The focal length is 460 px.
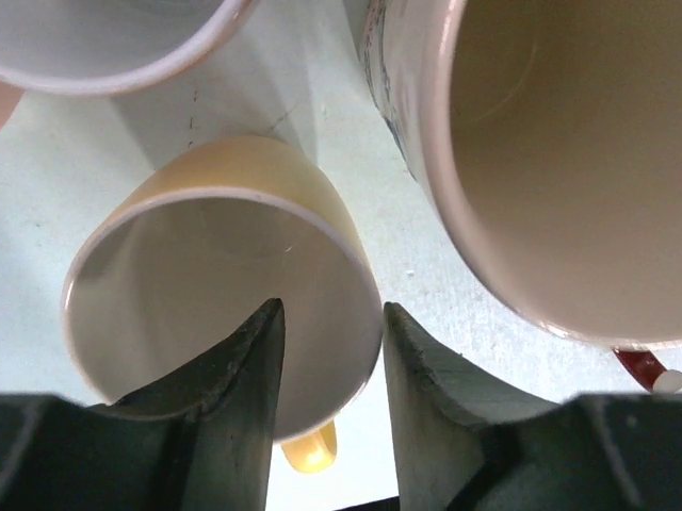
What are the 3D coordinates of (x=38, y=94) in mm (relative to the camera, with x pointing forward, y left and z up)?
(179, 120, 64)

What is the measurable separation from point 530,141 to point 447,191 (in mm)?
114

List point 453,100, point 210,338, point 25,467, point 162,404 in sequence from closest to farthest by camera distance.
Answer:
point 25,467 < point 162,404 < point 210,338 < point 453,100

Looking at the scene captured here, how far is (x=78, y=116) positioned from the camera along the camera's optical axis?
0.184 meters

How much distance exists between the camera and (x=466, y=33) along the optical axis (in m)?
0.178

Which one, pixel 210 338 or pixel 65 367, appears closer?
pixel 210 338

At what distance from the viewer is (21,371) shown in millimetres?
237

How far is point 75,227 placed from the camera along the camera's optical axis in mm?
205

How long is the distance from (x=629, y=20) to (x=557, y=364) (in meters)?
0.199

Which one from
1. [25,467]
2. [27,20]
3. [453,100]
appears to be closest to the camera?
[25,467]

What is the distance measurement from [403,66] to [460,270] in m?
0.174

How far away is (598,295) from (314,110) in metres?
0.139

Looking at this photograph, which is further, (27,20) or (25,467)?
(27,20)

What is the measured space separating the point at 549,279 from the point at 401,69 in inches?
1.88

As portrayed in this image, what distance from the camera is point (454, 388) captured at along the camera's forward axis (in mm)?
79

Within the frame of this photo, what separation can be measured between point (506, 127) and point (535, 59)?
0.029 meters

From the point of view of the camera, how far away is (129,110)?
7.29 inches

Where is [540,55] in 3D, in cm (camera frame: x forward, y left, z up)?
(17.7, -7.7, 7.7)

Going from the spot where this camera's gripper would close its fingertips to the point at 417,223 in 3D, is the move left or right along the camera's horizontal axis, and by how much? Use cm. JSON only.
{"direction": "right", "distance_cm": 4.0}

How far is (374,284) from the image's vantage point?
117 millimetres

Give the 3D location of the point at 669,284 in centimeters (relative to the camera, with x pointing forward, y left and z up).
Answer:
(9.0, -6.5, -0.6)

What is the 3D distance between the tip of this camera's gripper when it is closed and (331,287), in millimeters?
21

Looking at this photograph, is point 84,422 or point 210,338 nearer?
point 84,422

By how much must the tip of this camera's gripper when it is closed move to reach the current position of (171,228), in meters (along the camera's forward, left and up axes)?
(0.028, 0.063, 0.029)

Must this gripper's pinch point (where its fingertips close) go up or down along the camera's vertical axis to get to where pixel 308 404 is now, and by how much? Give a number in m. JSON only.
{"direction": "down", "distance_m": 0.026}

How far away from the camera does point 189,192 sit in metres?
0.100

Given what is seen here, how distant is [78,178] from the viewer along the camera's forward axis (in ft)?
0.641
